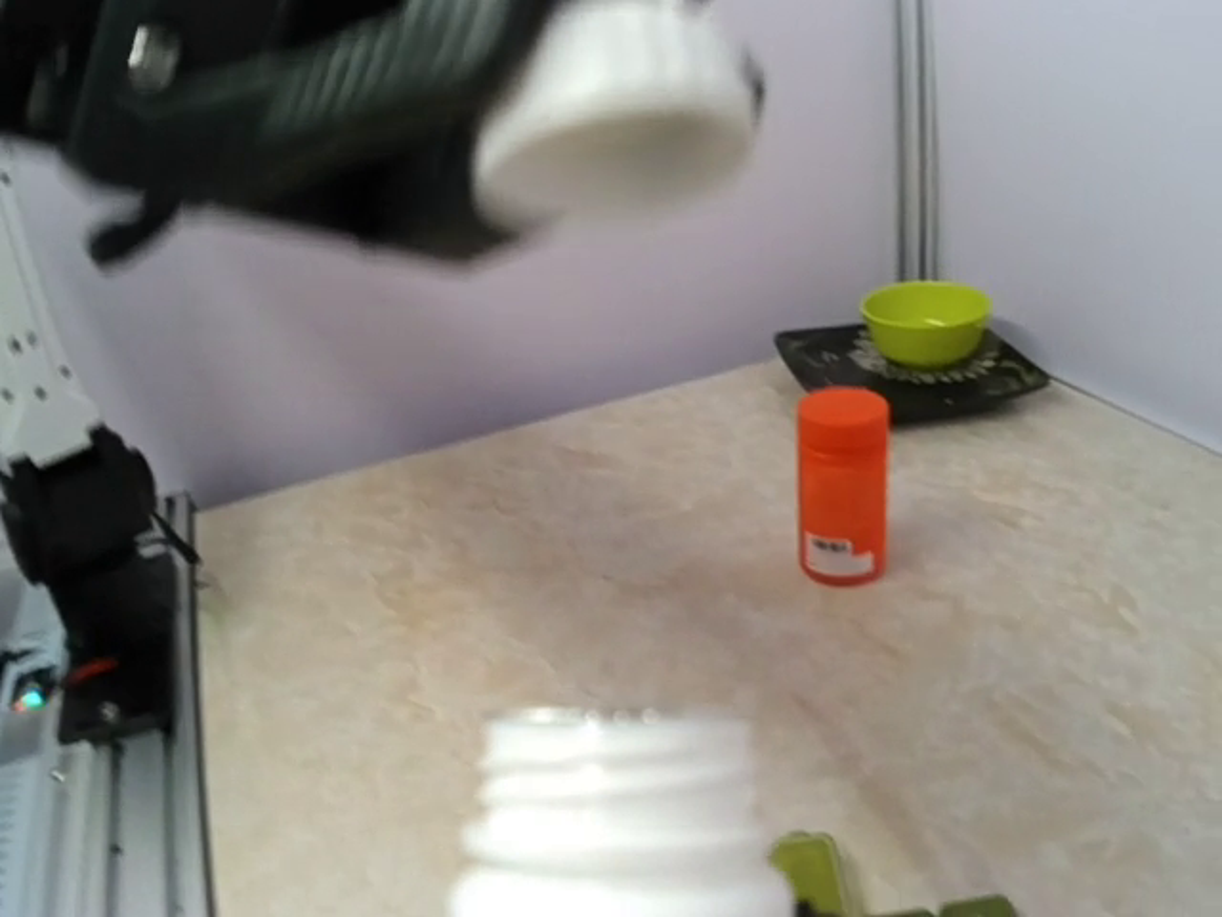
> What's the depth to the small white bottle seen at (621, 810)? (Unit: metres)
0.08 metres.
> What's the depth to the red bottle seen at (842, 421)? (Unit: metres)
0.52 metres.
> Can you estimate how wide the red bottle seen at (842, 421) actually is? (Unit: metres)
0.05 metres.
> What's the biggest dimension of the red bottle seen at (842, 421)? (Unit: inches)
4 inches.
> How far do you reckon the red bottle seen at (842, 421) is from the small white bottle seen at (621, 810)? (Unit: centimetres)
47 centimetres.
